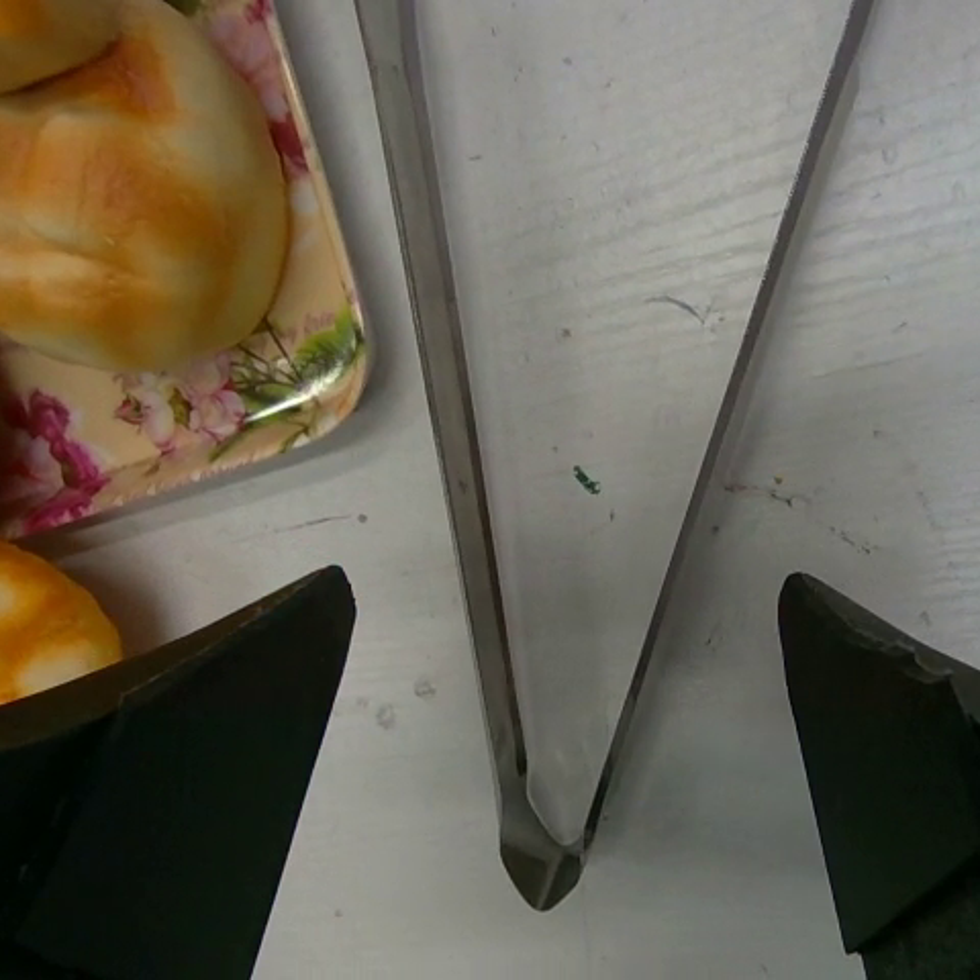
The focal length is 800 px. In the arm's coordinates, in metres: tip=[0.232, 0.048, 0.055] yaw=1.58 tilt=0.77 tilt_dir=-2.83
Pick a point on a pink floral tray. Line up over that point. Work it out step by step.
Pink floral tray: pixel (72, 444)
Going straight down, the gripper lands at: (621, 543)
Gap right in the picture ~ -0.160 m
Gap up in the picture ~ 0.018 m
Picture right, in the arm's axes = (cos(yaw), sin(yaw)) = (cos(1.58), sin(1.58)) = (-0.009, 1.000)
Picture up, in the arm's axes = (-sin(yaw), cos(yaw)) = (-1.000, -0.009)
Move = gap right * picture right + gap up * picture up = -0.160 * (-0.009, 1.000) + 0.018 * (-1.000, -0.009) = (-0.017, -0.160) m
Goal = tip + move = (0.232, 0.048) + (-0.017, -0.160) = (0.215, -0.112) m
Length of the move = sqrt((-0.017)**2 + (-0.160)**2) = 0.161 m
Lined up before the move (within 0.02 m)? 0.161 >= 0.02, so no
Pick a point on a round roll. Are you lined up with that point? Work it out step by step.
Round roll: pixel (117, 192)
Going straight down, the gripper lands at: (621, 543)
Gap right in the picture ~ -0.089 m
Gap up in the picture ~ 0.074 m
Picture right, in the arm's axes = (cos(yaw), sin(yaw)) = (cos(1.58), sin(1.58)) = (-0.009, 1.000)
Picture up, in the arm's axes = (-sin(yaw), cos(yaw)) = (-1.000, -0.009)
Move = gap right * picture right + gap up * picture up = -0.089 * (-0.009, 1.000) + 0.074 * (-1.000, -0.009) = (-0.073, -0.090) m
Goal = tip + move = (0.232, 0.048) + (-0.073, -0.090) = (0.159, -0.042) m
Length of the move = sqrt((-0.073)**2 + (-0.090)**2) = 0.116 m
Lined up (within 0.02 m)? 0.116 >= 0.02, so no
